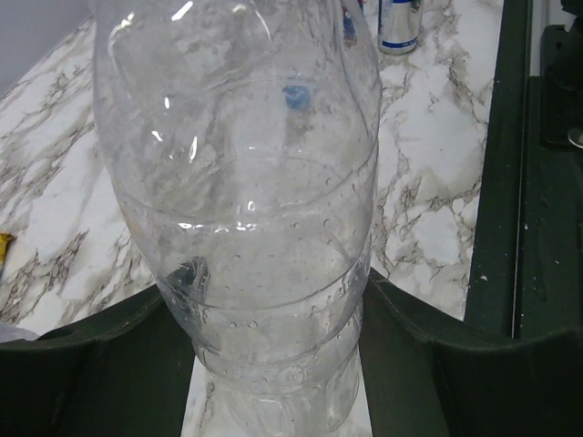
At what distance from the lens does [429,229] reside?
319 mm

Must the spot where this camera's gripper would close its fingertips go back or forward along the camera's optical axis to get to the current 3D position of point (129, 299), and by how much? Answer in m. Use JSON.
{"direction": "back", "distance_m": 0.049}

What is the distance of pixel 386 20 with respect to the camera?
429mm

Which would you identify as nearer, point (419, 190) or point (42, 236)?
point (419, 190)

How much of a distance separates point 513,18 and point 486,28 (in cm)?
4.3

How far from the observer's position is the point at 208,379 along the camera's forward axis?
28.0cm

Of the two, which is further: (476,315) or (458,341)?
(476,315)

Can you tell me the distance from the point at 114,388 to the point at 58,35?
0.777 metres

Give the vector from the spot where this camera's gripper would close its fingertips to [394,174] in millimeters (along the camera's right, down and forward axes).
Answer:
(108, -67, 208)

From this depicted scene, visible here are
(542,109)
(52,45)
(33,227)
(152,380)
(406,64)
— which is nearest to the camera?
(152,380)

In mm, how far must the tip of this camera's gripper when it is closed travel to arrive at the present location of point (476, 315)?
205

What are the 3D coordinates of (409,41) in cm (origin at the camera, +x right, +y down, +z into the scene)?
(14.5, -22.7, 44.3)

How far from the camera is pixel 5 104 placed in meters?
0.550

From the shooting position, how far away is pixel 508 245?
0.306 m

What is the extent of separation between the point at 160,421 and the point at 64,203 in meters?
0.395

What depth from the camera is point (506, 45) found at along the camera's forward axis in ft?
1.441

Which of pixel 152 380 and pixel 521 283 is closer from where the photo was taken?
pixel 152 380

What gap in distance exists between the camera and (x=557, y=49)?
1.343 ft

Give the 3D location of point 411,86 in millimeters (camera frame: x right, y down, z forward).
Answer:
(140, -163, 423)

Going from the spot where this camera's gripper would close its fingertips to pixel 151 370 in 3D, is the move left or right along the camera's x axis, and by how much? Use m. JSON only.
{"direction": "left", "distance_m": 0.030}

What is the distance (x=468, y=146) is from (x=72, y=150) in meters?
0.477

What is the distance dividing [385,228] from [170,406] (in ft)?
0.846

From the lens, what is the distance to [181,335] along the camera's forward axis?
0.115m

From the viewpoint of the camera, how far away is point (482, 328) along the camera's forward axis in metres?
0.273

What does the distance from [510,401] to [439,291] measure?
0.262 metres

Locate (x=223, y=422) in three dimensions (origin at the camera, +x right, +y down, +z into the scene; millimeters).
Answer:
(-52, 148, 261)

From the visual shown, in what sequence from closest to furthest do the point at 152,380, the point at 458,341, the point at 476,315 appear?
the point at 458,341 → the point at 152,380 → the point at 476,315
